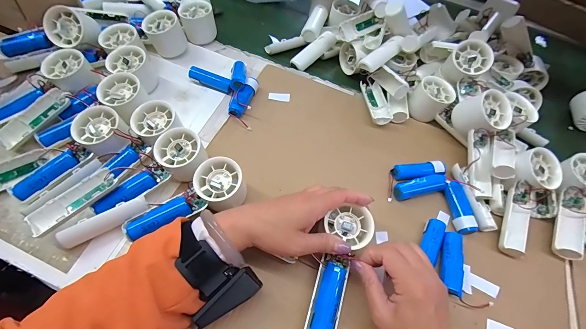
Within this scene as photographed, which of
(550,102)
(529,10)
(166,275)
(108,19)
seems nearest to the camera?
(166,275)

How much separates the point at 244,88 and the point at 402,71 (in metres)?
0.27

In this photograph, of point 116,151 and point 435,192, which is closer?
point 116,151

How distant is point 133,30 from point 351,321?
523 millimetres

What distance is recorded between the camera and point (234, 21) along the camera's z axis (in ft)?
1.95

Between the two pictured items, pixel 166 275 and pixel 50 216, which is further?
pixel 50 216

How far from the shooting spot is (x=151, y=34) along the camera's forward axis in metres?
0.47

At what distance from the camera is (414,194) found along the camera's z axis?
0.40 m

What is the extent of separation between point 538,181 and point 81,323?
53.6 centimetres

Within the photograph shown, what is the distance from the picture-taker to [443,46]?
0.48 meters

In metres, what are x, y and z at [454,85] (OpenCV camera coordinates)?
(0.260, -0.127, 0.470)

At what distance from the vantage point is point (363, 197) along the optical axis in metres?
0.33

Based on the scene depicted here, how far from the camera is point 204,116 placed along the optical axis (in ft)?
1.50

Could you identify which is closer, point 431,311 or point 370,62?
point 431,311

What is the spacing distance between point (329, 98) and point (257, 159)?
6.85 inches

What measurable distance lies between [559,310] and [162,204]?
50.4 cm

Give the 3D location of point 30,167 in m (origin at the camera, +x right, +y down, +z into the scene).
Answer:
(-0.345, 0.004, 0.373)

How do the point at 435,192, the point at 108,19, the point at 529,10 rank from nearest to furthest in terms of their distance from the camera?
1. the point at 435,192
2. the point at 108,19
3. the point at 529,10

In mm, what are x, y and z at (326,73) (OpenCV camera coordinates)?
(63, -172, 544)

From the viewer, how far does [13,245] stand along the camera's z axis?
332 mm

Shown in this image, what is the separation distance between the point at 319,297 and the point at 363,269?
0.06m

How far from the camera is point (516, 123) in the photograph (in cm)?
41.7

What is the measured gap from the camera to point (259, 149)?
1.428ft
